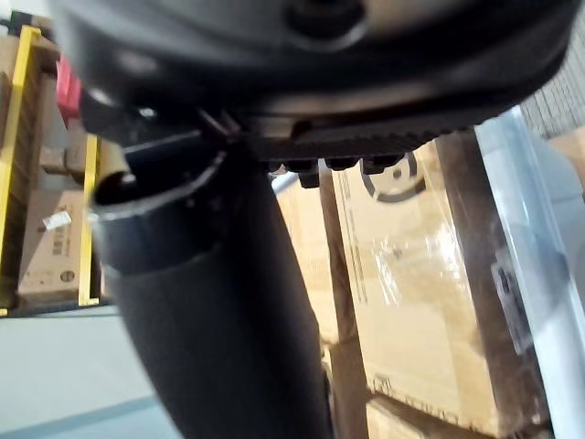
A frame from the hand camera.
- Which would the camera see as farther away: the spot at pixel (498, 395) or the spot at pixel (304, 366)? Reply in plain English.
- Looks like the spot at pixel (498, 395).
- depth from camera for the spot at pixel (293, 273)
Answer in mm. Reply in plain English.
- Around 72 mm.
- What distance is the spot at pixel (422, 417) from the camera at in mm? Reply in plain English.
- It's 238 mm away.
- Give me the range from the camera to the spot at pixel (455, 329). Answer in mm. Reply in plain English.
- Roughly 213 mm.
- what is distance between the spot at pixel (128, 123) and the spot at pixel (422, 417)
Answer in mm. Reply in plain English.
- Roughly 296 mm.
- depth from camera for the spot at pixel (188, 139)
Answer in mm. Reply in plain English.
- I'd say 52 mm.
